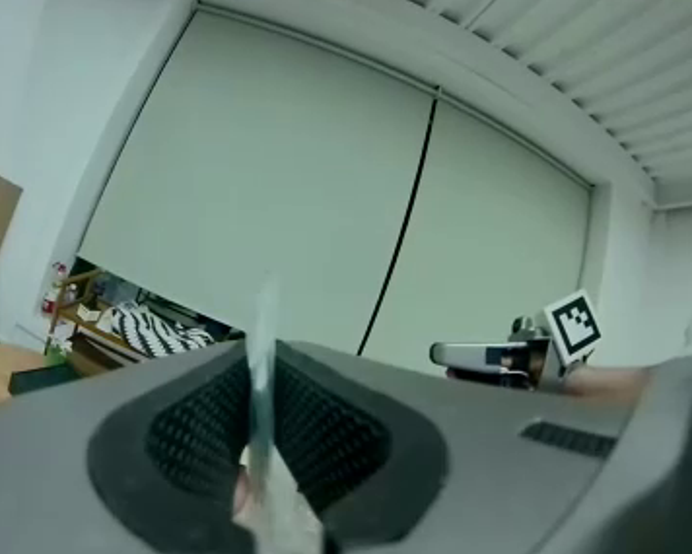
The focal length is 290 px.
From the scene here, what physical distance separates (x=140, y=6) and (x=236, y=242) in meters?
1.602

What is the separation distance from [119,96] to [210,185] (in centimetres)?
73.1

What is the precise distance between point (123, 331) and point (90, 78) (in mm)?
1409

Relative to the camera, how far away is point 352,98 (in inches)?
64.50

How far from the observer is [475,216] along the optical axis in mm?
1992

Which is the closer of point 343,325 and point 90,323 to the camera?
point 90,323

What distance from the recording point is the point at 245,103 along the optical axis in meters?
1.440

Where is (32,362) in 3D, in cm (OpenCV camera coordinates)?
(-116.0, 43.4, 75.3)

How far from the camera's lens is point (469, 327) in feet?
6.747

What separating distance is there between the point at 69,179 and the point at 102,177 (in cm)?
20.9

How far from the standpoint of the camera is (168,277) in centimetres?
143.9

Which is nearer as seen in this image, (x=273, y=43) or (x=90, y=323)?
(x=90, y=323)

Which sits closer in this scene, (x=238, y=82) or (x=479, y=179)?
(x=238, y=82)

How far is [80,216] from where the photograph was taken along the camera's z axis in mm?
1161

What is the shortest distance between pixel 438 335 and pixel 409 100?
1.537m

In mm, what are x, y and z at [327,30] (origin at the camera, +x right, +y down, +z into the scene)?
(-26, -1542, 1459)

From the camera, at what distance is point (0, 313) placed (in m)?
0.967

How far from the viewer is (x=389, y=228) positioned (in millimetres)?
1800

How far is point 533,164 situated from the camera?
2151 millimetres

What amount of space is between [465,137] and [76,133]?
2470 mm

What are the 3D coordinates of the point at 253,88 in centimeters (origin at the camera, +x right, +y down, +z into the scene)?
(-50.8, -111.7, 144.1)
